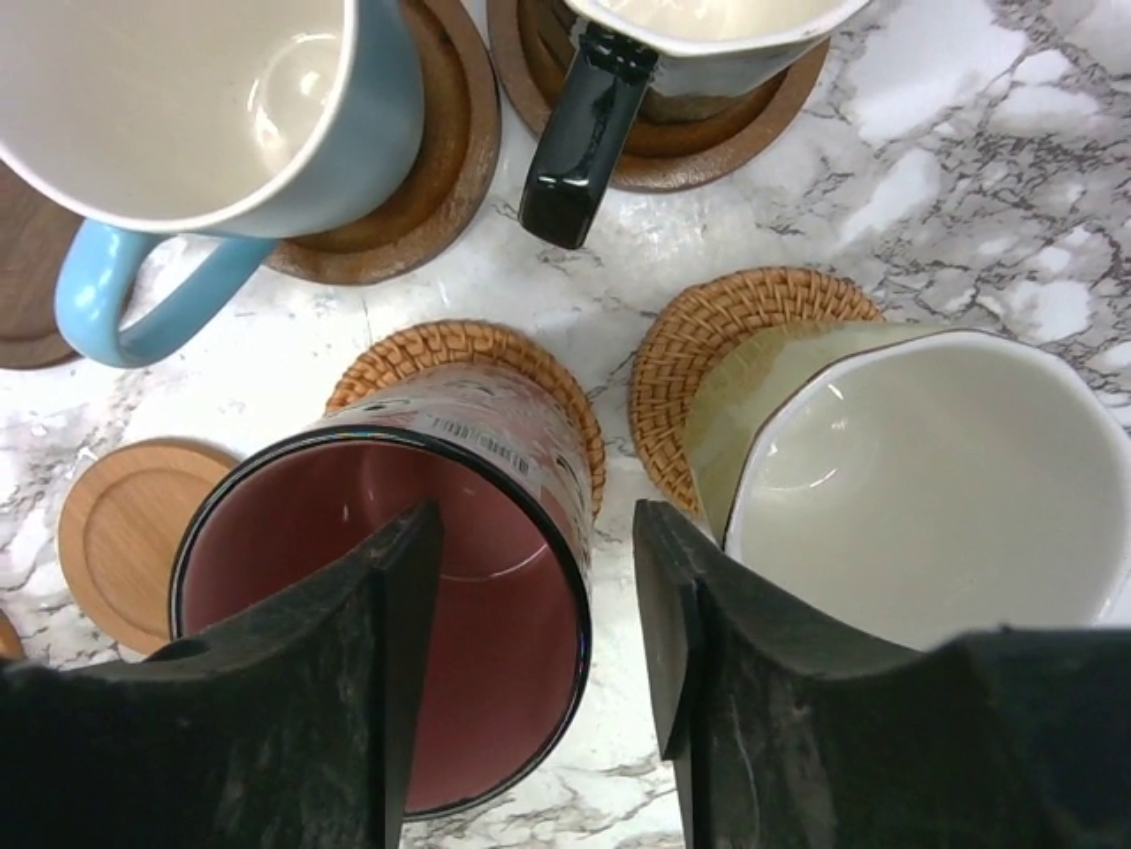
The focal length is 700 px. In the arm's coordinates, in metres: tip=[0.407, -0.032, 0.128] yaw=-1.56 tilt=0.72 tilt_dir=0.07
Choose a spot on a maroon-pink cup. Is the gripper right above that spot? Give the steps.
Maroon-pink cup: pixel (478, 441)
Going straight down, the gripper lands at: (537, 513)
Offset right in the image: about -0.011 m
Offset up in the image: about 0.017 m
Image right, in the arm's axes = (cos(yaw), sin(yaw)) = (cos(-1.56), sin(-1.56)) = (0.011, -1.000)
Image up, in the arm's axes = (-sin(yaw), cos(yaw)) = (1.000, 0.011)
Move = offset right * image right + offset up * image up = -0.011 * (0.011, -1.000) + 0.017 * (1.000, 0.011) = (0.017, 0.011) m
New position = tip + move = (0.407, -0.032) + (0.017, 0.011) = (0.424, -0.021) m
Length of the move = sqrt(0.017^2 + 0.011^2) = 0.02025 m
Lined up (within 0.02 m)? 0.02025 >= 0.02, so no
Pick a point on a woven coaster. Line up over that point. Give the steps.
Woven coaster: pixel (716, 313)
Going straight down, the gripper lands at: (537, 513)
Offset right in the image: about 0.054 m
Offset up in the image: about 0.042 m
Image right, in the arm's axes = (cos(yaw), sin(yaw)) = (cos(-1.56), sin(-1.56)) = (0.011, -1.000)
Image up, in the arm's axes = (-sin(yaw), cos(yaw)) = (1.000, 0.011)
Move = offset right * image right + offset up * image up = 0.054 * (0.011, -1.000) + 0.042 * (1.000, 0.011) = (0.043, -0.054) m
New position = tip + move = (0.407, -0.032) + (0.043, -0.054) = (0.450, -0.086) m
Length of the move = sqrt(0.043^2 + (-0.054)^2) = 0.069 m
Lined up to begin with (within 0.02 m)? 0.069 >= 0.02, so no
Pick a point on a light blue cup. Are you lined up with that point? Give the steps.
Light blue cup: pixel (250, 122)
Going straight down, the gripper lands at: (537, 513)
Offset right in the image: about -0.100 m
Offset up in the image: about 0.105 m
Image right, in the arm's axes = (cos(yaw), sin(yaw)) = (cos(-1.56), sin(-1.56)) = (0.011, -1.000)
Image up, in the arm's axes = (-sin(yaw), cos(yaw)) = (1.000, 0.011)
Move = offset right * image right + offset up * image up = -0.100 * (0.011, -1.000) + 0.105 * (1.000, 0.011) = (0.104, 0.101) m
New position = tip + move = (0.407, -0.032) + (0.104, 0.101) = (0.511, 0.069) m
Length of the move = sqrt(0.104^2 + 0.101^2) = 0.145 m
Lined up (within 0.02 m)? 0.145 >= 0.02, so no
